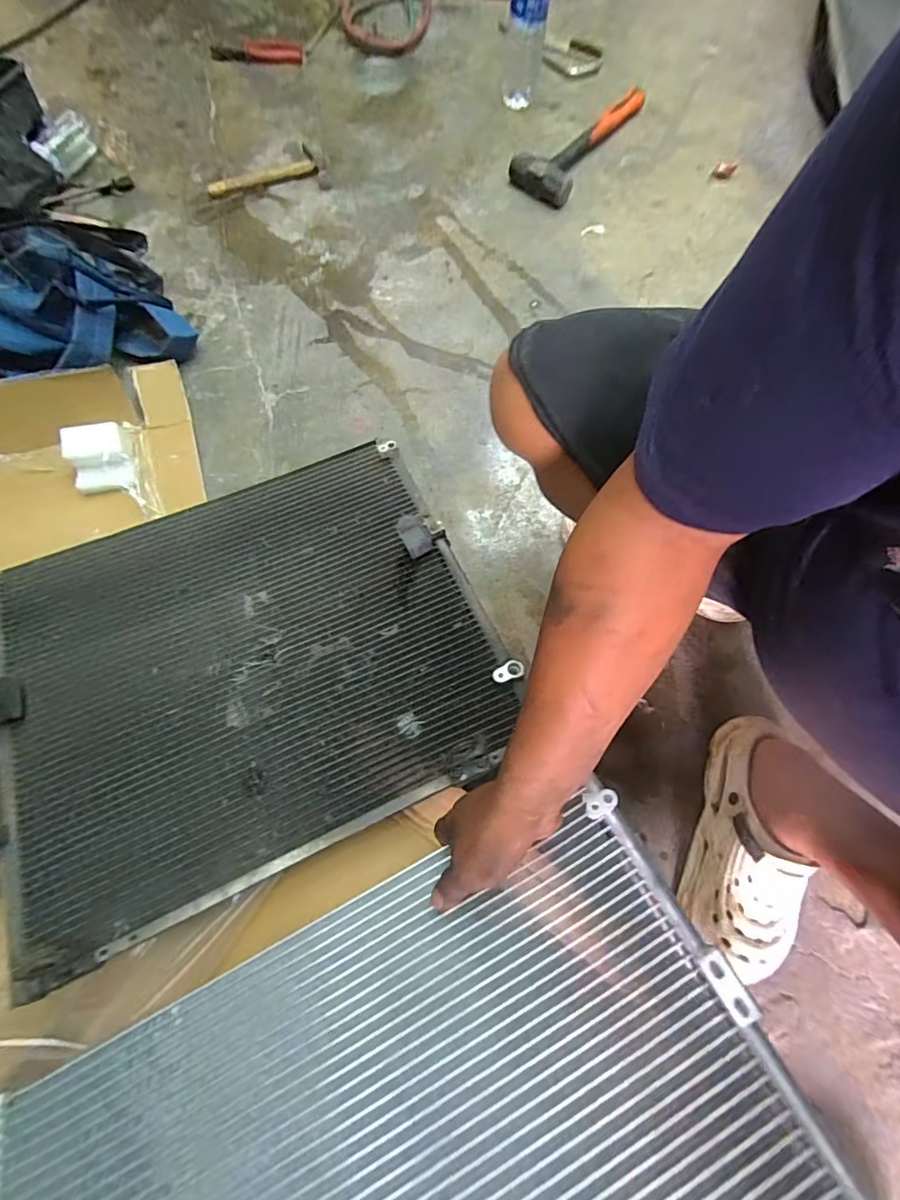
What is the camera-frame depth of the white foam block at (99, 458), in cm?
76.0
